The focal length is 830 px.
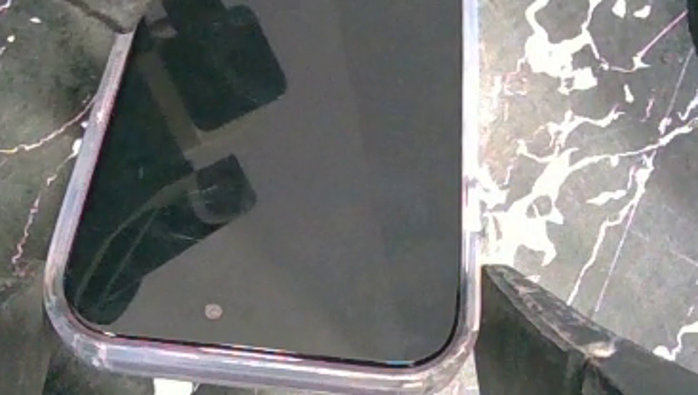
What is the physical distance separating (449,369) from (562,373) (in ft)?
0.13

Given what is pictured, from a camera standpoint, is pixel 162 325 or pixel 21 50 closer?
pixel 162 325

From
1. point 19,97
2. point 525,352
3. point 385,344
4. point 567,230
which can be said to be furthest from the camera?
point 567,230

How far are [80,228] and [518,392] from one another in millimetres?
78

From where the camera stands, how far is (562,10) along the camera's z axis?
0.816 ft

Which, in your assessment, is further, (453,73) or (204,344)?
(453,73)

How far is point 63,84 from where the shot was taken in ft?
0.67

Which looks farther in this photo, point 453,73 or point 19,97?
point 19,97

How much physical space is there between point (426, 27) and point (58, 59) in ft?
0.32

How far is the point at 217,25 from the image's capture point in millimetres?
166

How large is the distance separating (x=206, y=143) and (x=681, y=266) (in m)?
0.17

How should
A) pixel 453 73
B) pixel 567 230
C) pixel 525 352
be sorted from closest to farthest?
pixel 525 352 → pixel 453 73 → pixel 567 230

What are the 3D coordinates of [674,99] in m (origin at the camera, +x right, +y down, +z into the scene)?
(0.100, -0.030, 0.258)

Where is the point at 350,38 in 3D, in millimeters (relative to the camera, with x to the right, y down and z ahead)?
(0, -32, 168)

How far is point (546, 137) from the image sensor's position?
0.803ft

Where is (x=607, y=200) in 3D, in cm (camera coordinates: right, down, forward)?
(7.6, 0.1, 25.0)

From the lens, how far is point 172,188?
5.82 inches

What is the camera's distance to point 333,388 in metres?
0.14

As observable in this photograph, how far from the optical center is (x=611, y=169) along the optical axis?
25.1 centimetres

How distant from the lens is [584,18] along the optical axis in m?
0.25

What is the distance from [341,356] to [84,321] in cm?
4.3

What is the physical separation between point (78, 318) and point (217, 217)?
2.9cm

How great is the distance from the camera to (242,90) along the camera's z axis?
159mm
